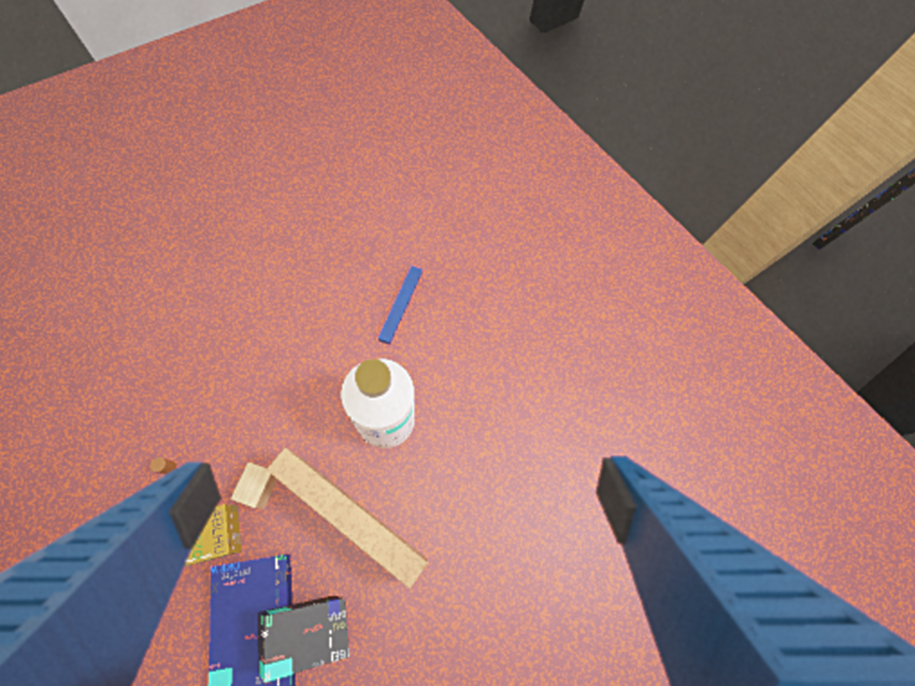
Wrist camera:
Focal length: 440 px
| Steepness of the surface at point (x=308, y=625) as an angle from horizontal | 25° |
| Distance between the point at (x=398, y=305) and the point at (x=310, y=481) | 23.9 cm |
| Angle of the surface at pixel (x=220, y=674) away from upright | 90° |
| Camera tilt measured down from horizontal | 66° |
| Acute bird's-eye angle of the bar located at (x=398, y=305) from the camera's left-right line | 71° |
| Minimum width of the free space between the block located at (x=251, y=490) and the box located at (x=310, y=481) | 1.0 cm |
